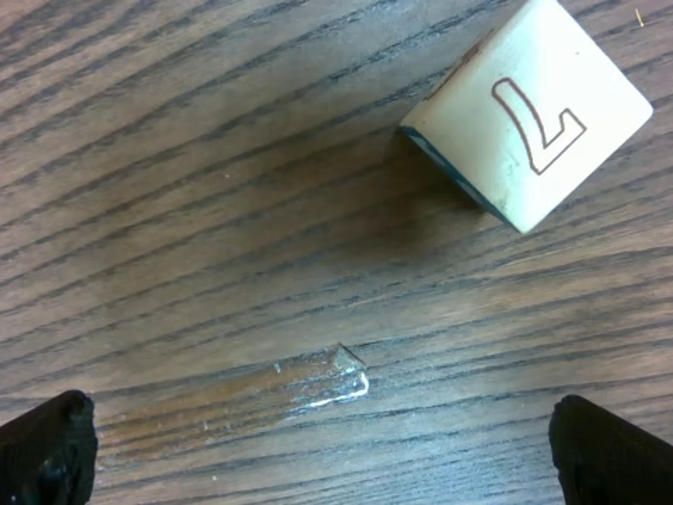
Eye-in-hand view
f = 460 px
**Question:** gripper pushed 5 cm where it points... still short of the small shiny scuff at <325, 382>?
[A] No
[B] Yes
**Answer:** A

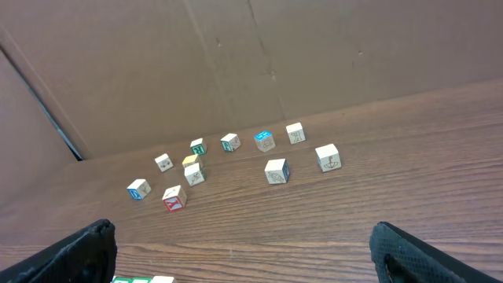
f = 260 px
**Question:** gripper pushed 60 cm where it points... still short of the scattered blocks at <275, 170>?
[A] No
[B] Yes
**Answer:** A

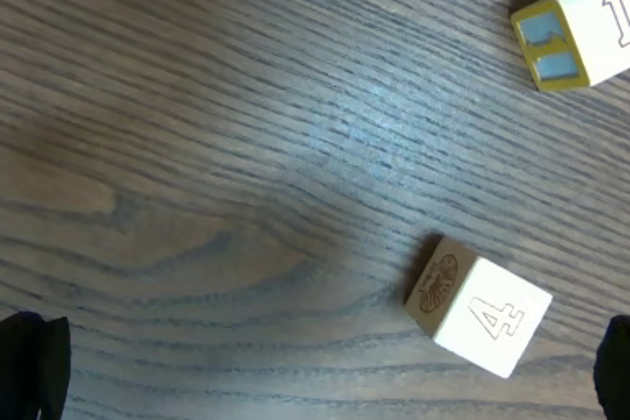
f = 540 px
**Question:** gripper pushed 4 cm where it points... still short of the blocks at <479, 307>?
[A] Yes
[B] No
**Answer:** A

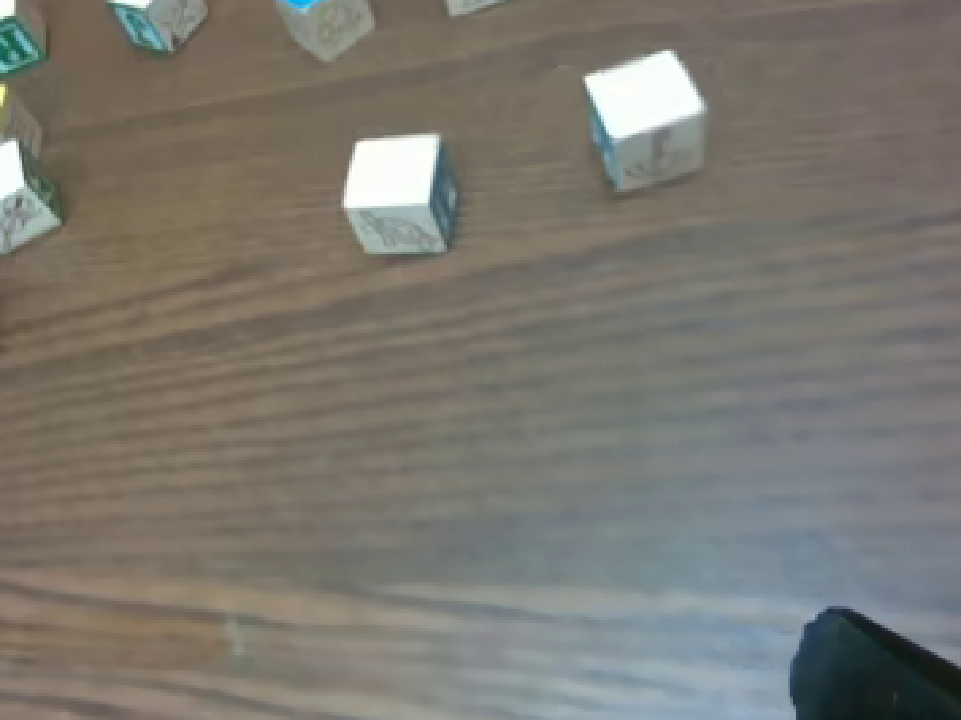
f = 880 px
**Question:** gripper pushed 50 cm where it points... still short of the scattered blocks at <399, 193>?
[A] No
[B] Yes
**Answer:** A

